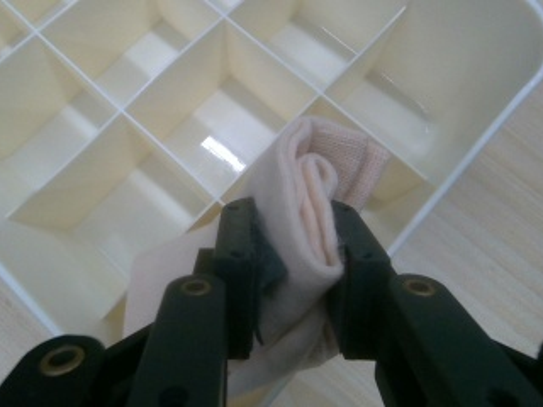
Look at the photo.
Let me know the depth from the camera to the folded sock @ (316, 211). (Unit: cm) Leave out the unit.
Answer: 8.8
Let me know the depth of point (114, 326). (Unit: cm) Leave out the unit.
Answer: 14.2
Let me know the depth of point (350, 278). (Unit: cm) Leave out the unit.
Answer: 7.4
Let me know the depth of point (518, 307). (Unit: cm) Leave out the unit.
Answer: 19.4
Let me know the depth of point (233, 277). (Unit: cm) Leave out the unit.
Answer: 7.2
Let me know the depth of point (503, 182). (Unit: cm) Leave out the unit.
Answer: 20.7
